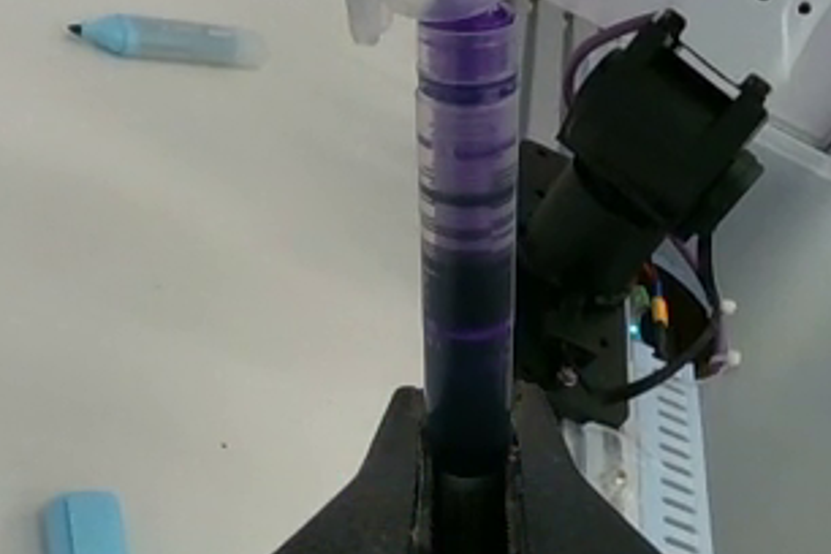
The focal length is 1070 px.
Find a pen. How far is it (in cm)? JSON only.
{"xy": [126, 36], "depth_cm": 52.1}
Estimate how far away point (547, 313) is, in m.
0.519
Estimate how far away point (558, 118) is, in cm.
69.2
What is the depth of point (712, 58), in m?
0.457
